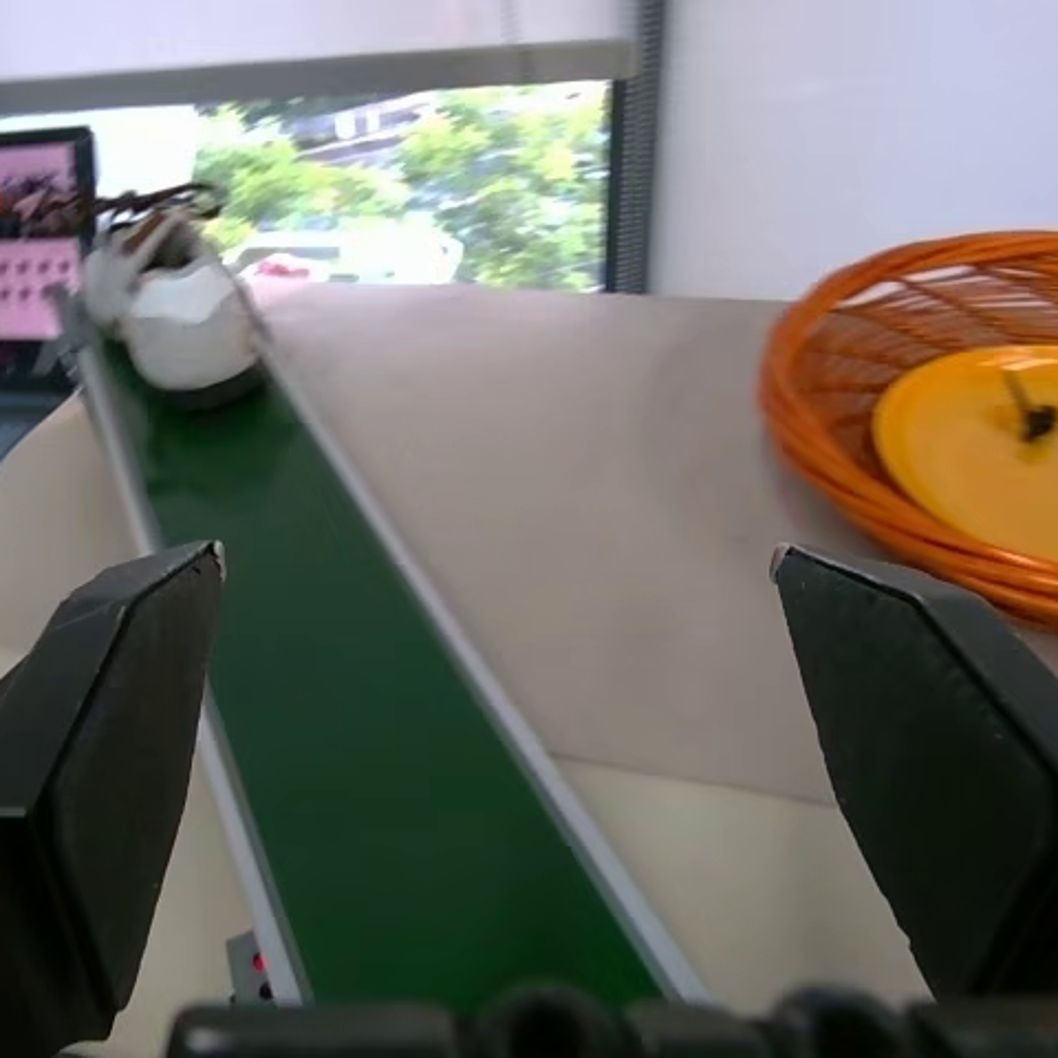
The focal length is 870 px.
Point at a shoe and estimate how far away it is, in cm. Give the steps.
Position in the image: (157, 285)
Opposite edges: (116, 232), (234, 397)
Size in pixels = √((234 - 116)² + (397 - 232)²) = 203 px
Physical size ≈ 10.6 cm
Depth = focal length · physical size / size in pixels = 870 · 10.6 / 203 = 45.4 cm
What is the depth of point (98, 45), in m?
0.726
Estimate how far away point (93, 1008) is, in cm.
7.0
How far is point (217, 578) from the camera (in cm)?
10.7
